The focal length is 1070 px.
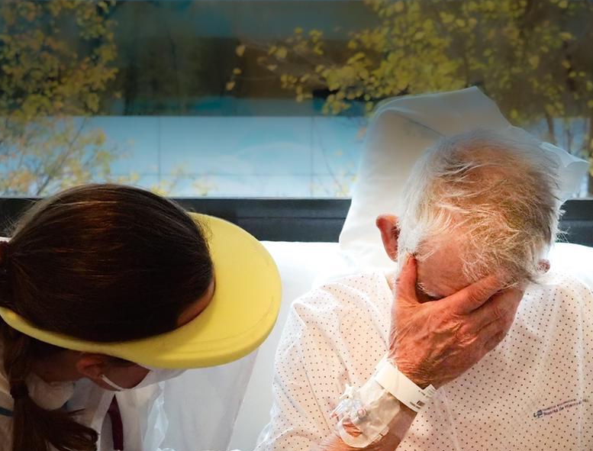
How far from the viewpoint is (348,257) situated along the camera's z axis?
234cm

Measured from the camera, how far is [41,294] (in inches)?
54.1

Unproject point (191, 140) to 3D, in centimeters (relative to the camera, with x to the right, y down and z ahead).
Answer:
(-30, -24, 304)

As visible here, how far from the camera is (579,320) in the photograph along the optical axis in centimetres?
184

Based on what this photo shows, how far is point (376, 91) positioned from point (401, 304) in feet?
4.65

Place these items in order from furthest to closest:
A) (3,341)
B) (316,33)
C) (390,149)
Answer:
(316,33)
(390,149)
(3,341)

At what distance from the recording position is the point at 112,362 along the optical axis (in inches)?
56.7

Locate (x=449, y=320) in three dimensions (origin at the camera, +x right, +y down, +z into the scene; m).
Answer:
(0.23, 0.14, 1.60)

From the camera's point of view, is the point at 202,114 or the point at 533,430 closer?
the point at 533,430

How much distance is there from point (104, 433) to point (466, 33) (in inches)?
66.5

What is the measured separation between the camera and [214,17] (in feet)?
9.79

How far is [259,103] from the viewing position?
3.01m

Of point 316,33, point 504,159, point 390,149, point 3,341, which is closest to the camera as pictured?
point 3,341

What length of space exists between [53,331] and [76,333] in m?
0.03

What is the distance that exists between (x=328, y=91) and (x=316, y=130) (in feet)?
0.38

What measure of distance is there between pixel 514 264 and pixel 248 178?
147 cm

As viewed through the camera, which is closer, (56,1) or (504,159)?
(504,159)

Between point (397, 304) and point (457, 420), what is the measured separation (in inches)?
9.2

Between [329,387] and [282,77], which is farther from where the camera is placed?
[282,77]

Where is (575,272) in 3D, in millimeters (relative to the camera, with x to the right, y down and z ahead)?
(598, 100, 2311)

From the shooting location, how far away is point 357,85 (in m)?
2.99

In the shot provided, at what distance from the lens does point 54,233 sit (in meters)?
1.40

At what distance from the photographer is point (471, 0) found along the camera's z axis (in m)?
2.95
